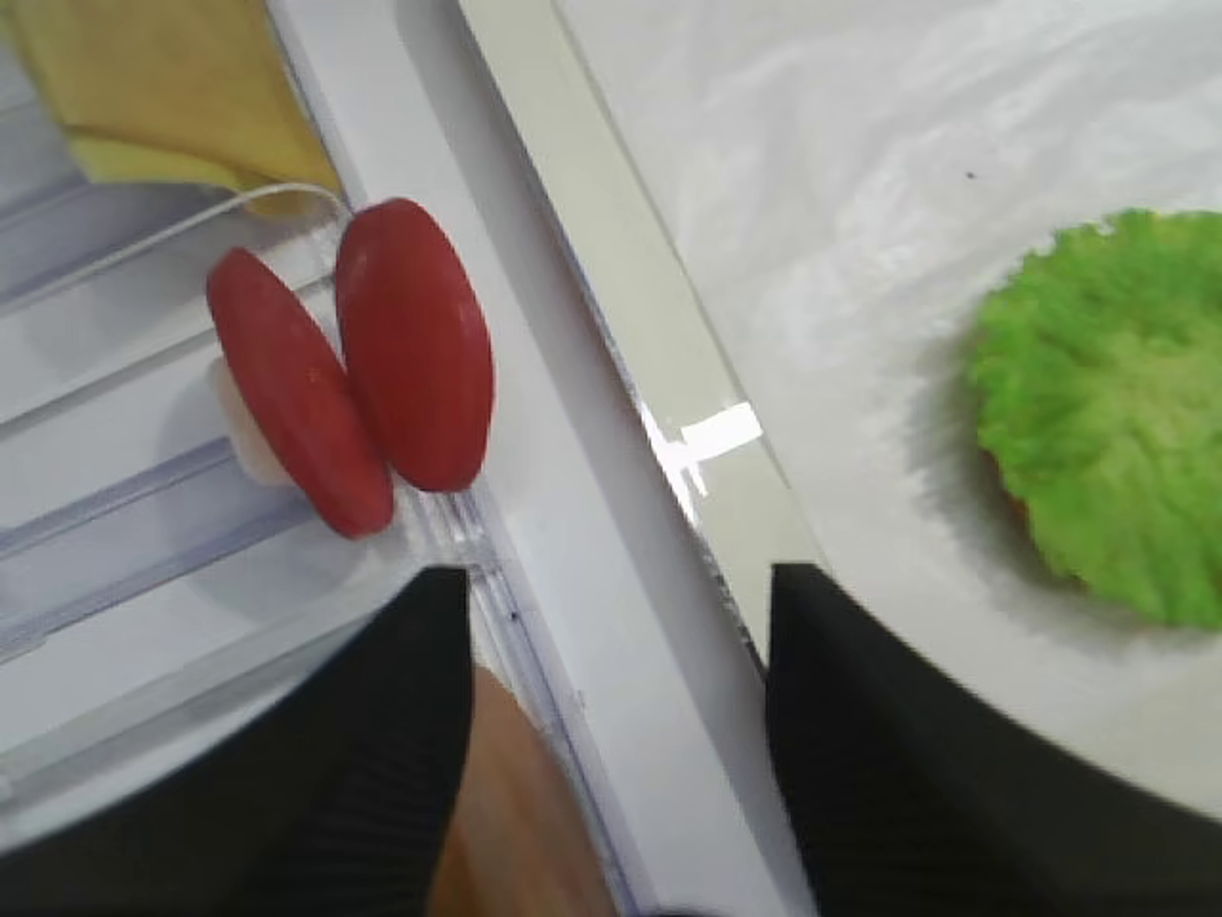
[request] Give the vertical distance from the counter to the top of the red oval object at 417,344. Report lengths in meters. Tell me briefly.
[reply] Its top is 0.070 m up.
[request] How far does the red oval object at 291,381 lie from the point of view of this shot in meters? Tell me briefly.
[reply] I'd estimate 0.234 m.
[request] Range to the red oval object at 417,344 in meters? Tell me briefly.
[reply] The depth is 0.239 m.
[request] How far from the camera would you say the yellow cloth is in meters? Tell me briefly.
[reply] 0.254 m from the camera.
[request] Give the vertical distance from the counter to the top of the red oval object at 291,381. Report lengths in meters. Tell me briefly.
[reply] It reaches 0.081 m.
